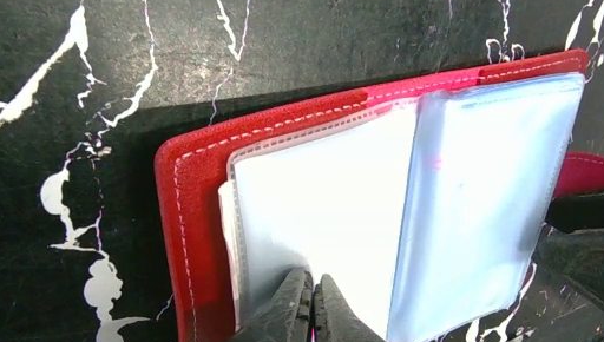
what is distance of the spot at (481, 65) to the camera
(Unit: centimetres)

Approx. 15.9 centimetres.

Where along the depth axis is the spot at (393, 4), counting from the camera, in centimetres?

Approx. 13.2 centimetres.

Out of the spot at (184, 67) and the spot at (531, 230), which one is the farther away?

The spot at (531, 230).

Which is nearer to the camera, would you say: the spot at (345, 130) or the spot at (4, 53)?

The spot at (4, 53).

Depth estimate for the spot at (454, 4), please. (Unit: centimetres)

Approx. 14.3 centimetres.

